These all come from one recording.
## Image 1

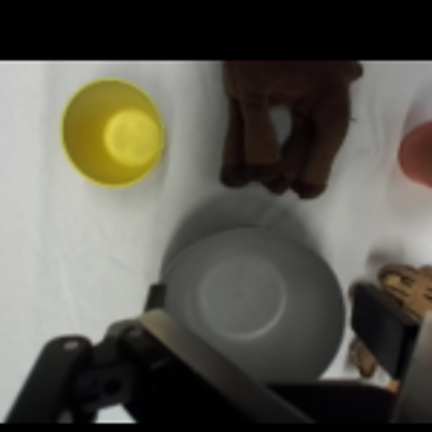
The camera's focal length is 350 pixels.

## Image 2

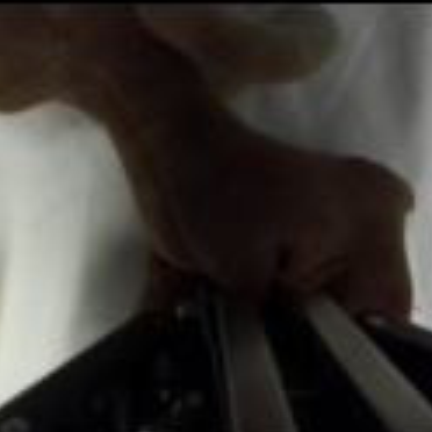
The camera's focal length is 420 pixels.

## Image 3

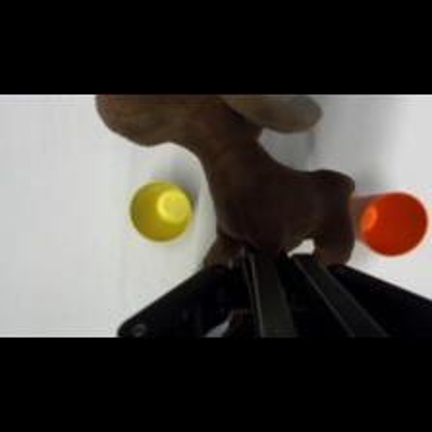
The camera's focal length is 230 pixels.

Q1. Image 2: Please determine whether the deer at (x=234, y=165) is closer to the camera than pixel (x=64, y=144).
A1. yep

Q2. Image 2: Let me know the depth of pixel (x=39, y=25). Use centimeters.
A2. 12.8

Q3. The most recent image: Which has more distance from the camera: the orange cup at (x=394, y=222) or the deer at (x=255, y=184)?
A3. orange cup

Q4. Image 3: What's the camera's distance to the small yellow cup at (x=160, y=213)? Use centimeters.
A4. 36.9

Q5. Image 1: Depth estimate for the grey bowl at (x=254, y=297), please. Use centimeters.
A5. 36.5

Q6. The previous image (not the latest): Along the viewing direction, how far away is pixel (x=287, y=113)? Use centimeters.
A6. 18.4

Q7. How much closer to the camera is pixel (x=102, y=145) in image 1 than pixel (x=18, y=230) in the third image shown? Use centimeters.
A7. 5.2

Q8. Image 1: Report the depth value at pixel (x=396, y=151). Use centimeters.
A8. 35.5

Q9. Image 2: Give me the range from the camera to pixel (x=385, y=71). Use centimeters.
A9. 18.9

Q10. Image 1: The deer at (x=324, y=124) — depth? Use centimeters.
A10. 31.0

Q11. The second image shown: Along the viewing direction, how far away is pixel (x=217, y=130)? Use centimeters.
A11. 13.7

